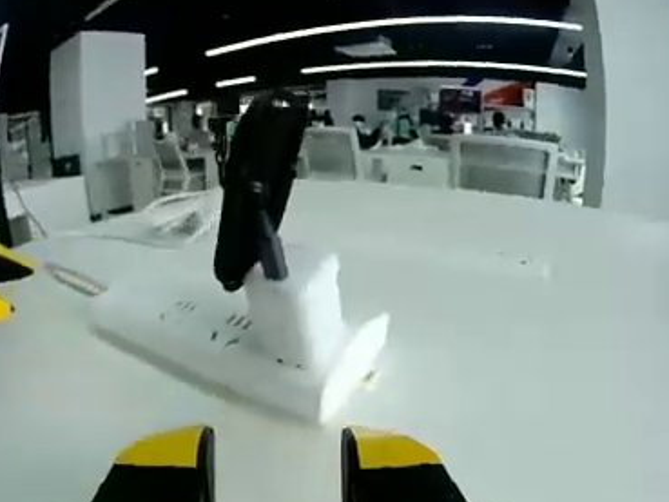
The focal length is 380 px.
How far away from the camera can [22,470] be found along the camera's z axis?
0.350ft

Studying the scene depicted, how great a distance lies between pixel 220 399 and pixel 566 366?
8.36 inches

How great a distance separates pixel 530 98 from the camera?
441.0cm

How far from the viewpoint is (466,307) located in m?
0.30

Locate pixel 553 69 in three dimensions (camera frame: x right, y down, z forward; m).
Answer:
(3.026, -2.411, 4.103)

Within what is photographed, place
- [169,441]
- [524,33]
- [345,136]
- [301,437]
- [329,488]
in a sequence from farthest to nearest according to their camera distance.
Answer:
[524,33]
[345,136]
[301,437]
[329,488]
[169,441]

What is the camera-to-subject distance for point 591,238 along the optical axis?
1.775 ft

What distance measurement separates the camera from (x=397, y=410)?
179mm

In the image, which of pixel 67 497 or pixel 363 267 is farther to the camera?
pixel 363 267

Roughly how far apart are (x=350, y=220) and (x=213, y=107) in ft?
14.22

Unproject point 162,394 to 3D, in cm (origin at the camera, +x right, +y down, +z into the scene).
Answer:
(-9.2, 7.8, 18.2)

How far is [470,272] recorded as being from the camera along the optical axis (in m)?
0.38

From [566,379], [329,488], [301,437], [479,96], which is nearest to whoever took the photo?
[329,488]

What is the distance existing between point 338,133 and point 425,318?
2.07m

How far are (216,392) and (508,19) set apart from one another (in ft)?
15.53

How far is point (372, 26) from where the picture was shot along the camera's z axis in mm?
3980

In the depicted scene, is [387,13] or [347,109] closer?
[387,13]

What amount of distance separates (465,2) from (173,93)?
12.540 feet

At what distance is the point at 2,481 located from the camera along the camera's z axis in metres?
0.10

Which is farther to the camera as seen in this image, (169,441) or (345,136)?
(345,136)

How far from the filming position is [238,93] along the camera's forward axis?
4627mm

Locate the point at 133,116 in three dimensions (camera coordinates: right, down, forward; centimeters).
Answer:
(-219.6, -153.7, 365.3)

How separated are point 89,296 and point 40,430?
19.8 cm
